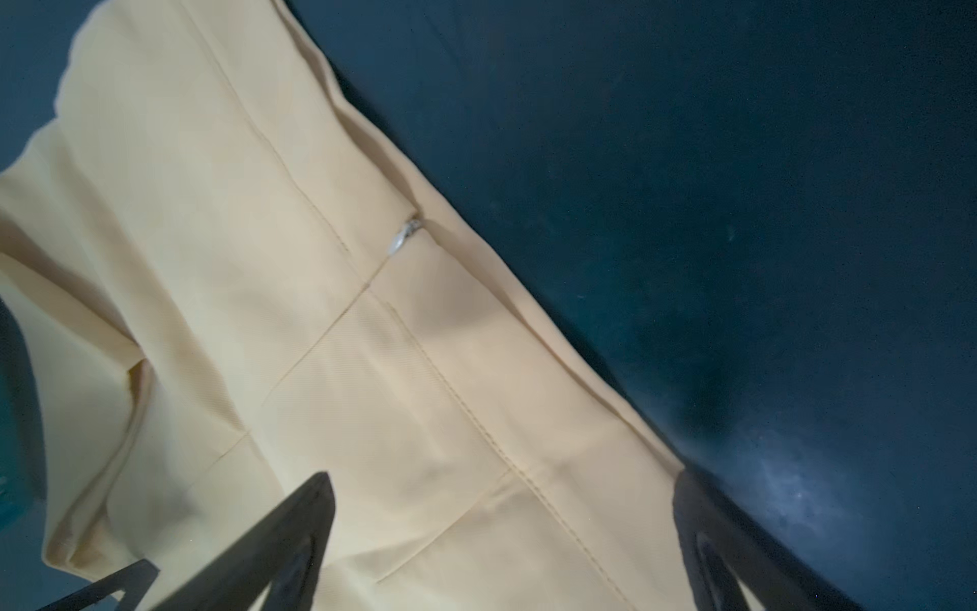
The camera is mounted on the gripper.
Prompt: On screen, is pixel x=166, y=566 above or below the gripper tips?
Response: Below.

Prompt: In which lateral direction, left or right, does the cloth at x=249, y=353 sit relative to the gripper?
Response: Left.

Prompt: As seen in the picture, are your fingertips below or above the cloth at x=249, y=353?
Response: Below.

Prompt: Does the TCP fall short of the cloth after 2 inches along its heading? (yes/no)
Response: Yes.

